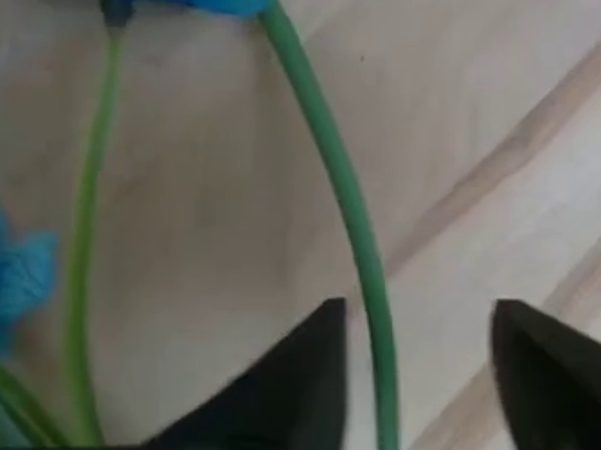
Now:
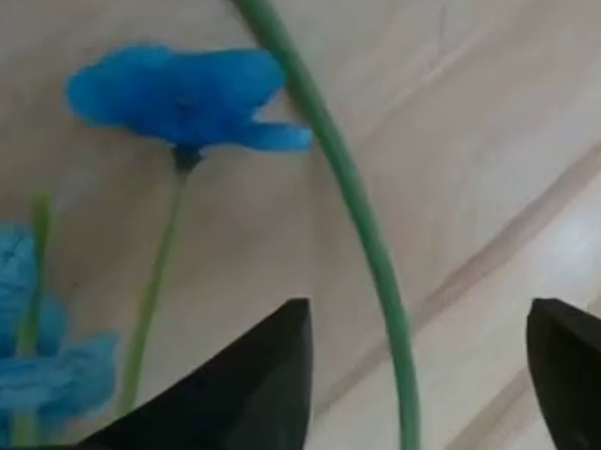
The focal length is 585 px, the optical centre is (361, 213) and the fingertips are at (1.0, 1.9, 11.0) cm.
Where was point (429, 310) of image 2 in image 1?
[422, 233]
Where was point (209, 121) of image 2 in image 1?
out of view
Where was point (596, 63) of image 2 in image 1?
out of view
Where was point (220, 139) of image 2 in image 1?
out of view
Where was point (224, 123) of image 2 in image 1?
out of view
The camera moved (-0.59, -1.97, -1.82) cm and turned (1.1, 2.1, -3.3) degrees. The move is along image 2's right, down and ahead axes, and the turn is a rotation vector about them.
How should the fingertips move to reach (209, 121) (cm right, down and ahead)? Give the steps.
Match in image 1: out of view, so can't triangulate
Depth by eye: about 10.1 cm
Right of the camera = (x - centre x) * depth / focal length = (209 - 361) * 10.1 / 585 = -2.6 cm
Down from the camera = (y - centre y) * depth / focal length = (121 - 213) * 10.1 / 585 = -1.6 cm
From the fingertips = (right, down, depth) - fingertips = (-2.6, -1.6, 10.1) - (1.0, 1.9, 11.0) = (-3.6, -3.5, -0.9) cm
Is that point where the fingertips would close? no
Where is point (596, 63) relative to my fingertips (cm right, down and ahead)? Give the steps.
Match in image 1: out of view, so can't triangulate
Depth by eye: about 15.5 cm
Right of the camera = (x - centre x) * depth / focal length = (596 - 361) * 15.5 / 585 = 6.2 cm
Down from the camera = (y - centre y) * depth / focal length = (63 - 213) * 15.5 / 585 = -4.0 cm
From the fingertips = (right, down, depth) - fingertips = (6.2, -4.0, 15.5) - (1.0, 1.9, 11.0) = (5.2, -5.9, 4.5) cm
Is that point where the fingertips would close? no
